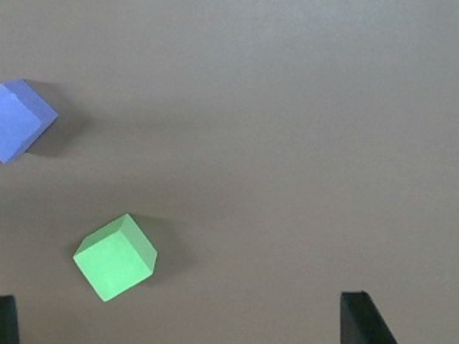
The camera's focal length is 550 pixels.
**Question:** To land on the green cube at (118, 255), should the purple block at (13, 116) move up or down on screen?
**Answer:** Down

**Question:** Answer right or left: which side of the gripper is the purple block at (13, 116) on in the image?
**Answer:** Left

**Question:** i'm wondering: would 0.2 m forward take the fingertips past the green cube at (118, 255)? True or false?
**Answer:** False

